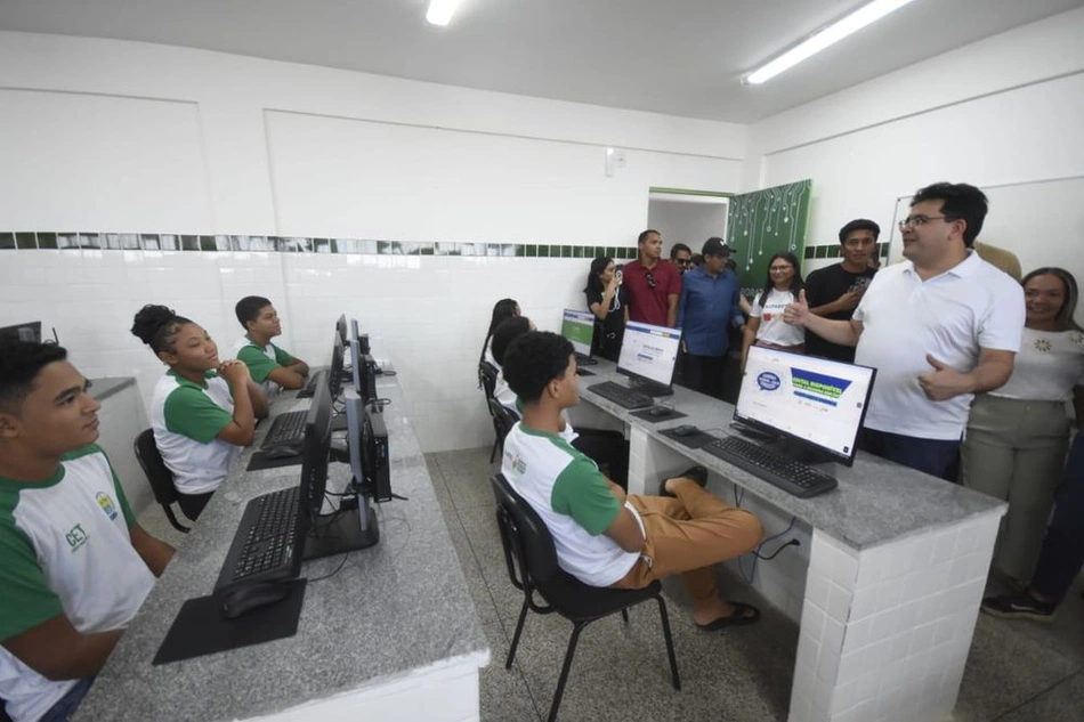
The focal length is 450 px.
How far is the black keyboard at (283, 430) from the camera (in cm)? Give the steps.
Edge pixels: (261, 449), (307, 410)
Physical size ≈ 27.8 cm
Apparent size = sqrt((307 - 261)^2 + (449 - 410)^2) = 60 px
Distance from the camera = focal length * physical size / apparent size = 450 * 27.8 / 60 = 208.5 cm
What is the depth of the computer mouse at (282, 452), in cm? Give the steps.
Edge pixels: (263, 453), (301, 450)
Physical size ≈ 15.1 cm
Apparent size = sqrt((301 - 263)^2 + (453 - 450)^2) = 38 px
Distance from the camera = focal length * physical size / apparent size = 450 * 15.1 / 38 = 178.8 cm
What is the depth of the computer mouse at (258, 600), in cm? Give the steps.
Edge pixels: (222, 609), (288, 585)
Physical size ≈ 15.4 cm
Apparent size = sqrt((288 - 222)^2 + (609 - 585)^2) = 70 px
Distance from the camera = focal length * physical size / apparent size = 450 * 15.4 / 70 = 99.0 cm
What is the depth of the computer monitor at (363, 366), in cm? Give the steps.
Edge pixels: (360, 336), (371, 402)
Physical size ≈ 33.5 cm
Apparent size = sqrt((371 - 360)^2 + (402 - 336)^2) = 67 px
Distance from the camera = focal length * physical size / apparent size = 450 * 33.5 / 67 = 225.0 cm
